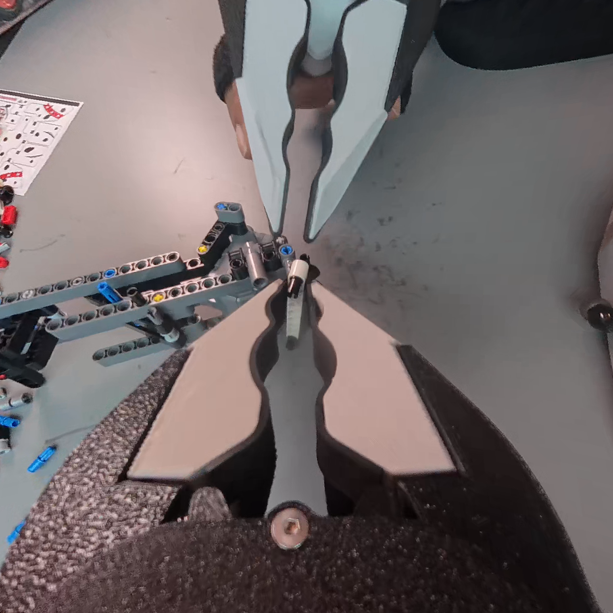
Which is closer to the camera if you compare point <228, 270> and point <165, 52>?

Point <228, 270>.

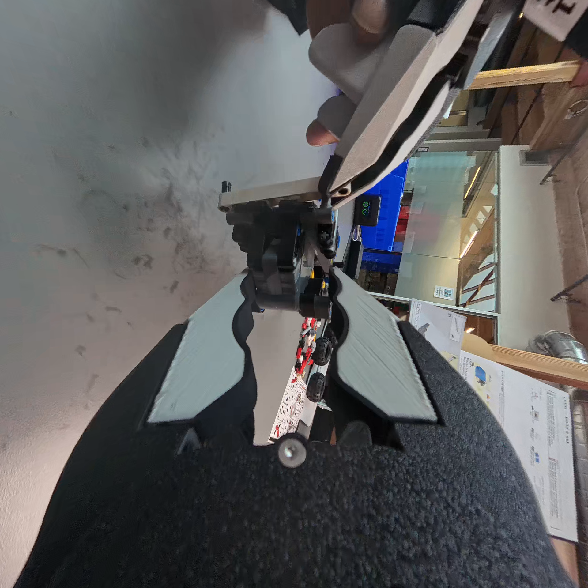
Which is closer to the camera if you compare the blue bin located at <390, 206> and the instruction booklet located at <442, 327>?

The instruction booklet.

